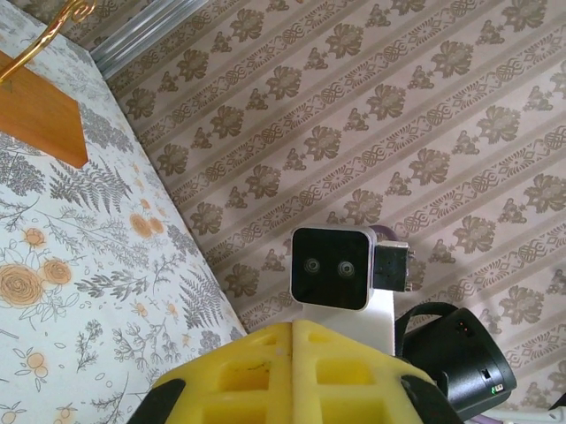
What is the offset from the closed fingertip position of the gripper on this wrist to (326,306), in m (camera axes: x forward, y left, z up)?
(0.085, -0.019, -0.015)

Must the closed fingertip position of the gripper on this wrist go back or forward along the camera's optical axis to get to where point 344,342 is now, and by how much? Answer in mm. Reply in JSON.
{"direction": "back", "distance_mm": 17}

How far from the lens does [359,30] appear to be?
0.635 m

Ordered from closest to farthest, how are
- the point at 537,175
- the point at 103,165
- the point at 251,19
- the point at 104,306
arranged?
the point at 104,306
the point at 103,165
the point at 537,175
the point at 251,19

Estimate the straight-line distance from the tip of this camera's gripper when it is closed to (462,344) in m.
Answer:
0.172

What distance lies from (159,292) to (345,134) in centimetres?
41.6

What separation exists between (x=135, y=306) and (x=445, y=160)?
0.539m

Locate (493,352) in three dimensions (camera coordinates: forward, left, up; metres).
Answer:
(0.209, -0.127, -0.086)

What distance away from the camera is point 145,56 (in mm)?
714

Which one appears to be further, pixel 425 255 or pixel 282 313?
pixel 282 313

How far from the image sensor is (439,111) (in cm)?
60.8

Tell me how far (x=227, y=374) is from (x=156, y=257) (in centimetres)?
45.2

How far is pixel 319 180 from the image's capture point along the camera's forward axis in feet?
2.115

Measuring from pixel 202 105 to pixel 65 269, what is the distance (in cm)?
44.9

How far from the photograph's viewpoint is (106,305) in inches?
14.03

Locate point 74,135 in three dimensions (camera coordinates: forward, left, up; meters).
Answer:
(0.443, 0.274, 0.100)

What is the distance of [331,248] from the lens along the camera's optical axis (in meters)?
0.174

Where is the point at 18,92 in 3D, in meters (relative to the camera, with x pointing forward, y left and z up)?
(0.391, 0.308, 0.138)

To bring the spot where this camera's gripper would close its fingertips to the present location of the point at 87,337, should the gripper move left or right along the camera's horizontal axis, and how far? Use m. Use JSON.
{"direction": "left", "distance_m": 0.185}

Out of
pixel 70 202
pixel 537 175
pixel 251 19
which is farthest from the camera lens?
pixel 251 19

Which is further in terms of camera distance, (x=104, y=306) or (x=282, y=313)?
(x=282, y=313)

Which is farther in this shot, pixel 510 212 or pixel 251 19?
pixel 251 19

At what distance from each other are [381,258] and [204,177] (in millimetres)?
565

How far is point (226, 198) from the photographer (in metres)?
0.677

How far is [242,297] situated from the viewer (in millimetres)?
665

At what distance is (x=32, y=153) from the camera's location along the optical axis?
1.257 feet

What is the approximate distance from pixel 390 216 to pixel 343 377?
0.576m
